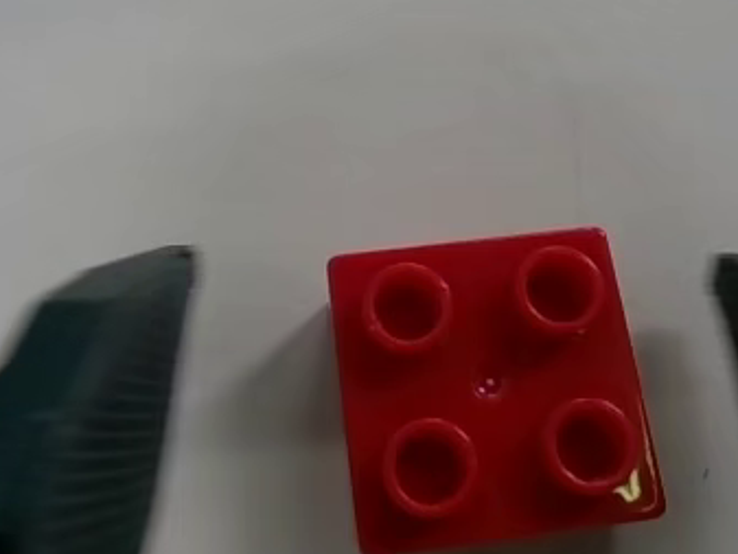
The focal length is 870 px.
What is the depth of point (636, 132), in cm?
11.8
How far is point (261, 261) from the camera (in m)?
0.113
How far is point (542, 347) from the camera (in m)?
0.094
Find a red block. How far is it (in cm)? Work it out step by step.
Pixel: (496, 421)
Opposite edges: (473, 241), (513, 536)
Size in the image = √((513 − 473)² + (536 − 241)²) = 298 px
True size ≈ 3.2 cm
Depth = focal length × true size / size in the image = 870 × 3.2 / 298 = 9.3 cm
